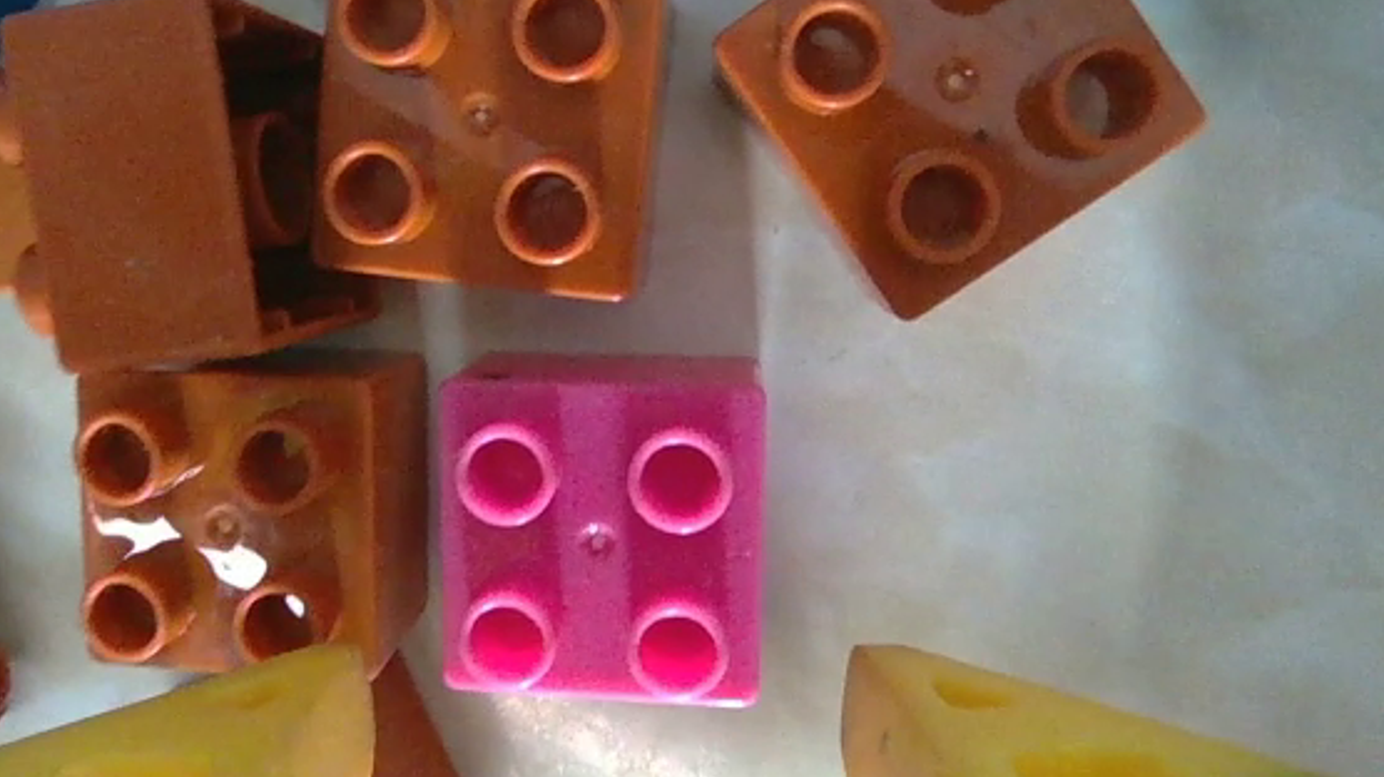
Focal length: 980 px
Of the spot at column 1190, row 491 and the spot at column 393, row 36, the spot at column 393, row 36 is higher.
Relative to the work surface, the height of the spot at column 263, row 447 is 0.020 meters.
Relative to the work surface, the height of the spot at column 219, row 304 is 0.032 meters.
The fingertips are 0.022 meters off the work surface.
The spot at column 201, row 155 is 0.032 meters above the work surface.
